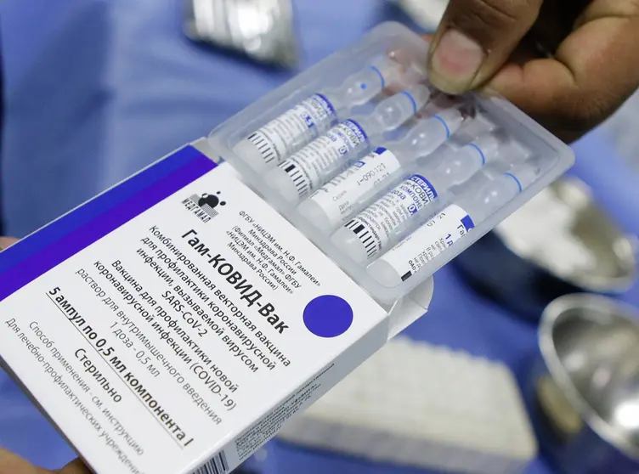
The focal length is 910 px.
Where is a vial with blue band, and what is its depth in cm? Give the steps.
Pixel: (413, 198)
Opposite edges: (343, 251), (500, 135)
Apparent size = √((500 - 343)² + (251 - 135)²) = 195 px
Physical size ≈ 5.9 cm
Distance from the camera = focal length × physical size / apparent size = 910 × 5.9 / 195 = 27.5 cm
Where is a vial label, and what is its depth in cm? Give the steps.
Pixel: (428, 241)
Opposite edges: (393, 268), (466, 213)
Apparent size = √((466 - 393)² + (268 - 213)²) = 91 px
Physical size ≈ 2.7 cm
Distance from the camera = focal length × physical size / apparent size = 910 × 2.7 / 91 = 27.0 cm
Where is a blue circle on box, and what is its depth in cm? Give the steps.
Pixel: (328, 316)
Opposite edges: (304, 317), (352, 315)
Apparent size = √((352 - 304)² + (317 - 315)²) = 48 px
Physical size ≈ 1.3 cm
Distance from the camera = focal length × physical size / apparent size = 910 × 1.3 / 48 = 24.6 cm
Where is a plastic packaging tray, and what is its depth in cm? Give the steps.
Pixel: (387, 86)
Opposite edges: (222, 124), (556, 177)
Apparent size = √((556 - 222)² + (177 - 124)²) = 338 px
Physical size ≈ 10.9 cm
Distance from the camera = focal length × physical size / apparent size = 910 × 10.9 / 338 = 29.3 cm
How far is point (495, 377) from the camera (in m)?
0.41
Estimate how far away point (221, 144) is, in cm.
28.1
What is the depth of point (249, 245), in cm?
25.9
